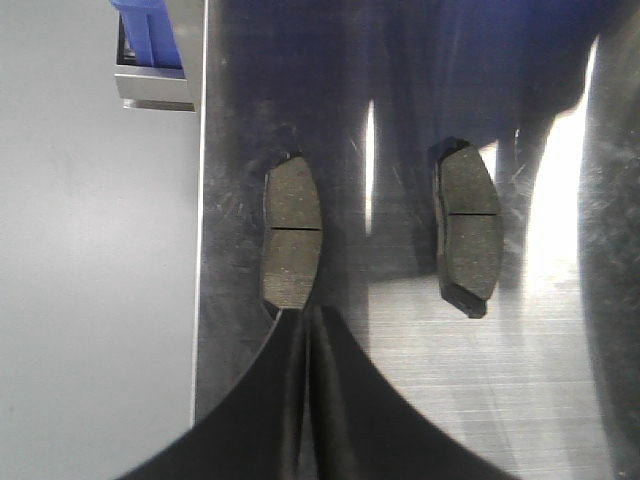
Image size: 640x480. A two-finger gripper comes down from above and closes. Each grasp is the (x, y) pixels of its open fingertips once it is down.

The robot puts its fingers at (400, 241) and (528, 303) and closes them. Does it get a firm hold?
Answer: Yes

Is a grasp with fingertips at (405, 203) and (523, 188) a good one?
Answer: Yes

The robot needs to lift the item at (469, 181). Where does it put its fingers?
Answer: [[424, 217], [513, 224]]

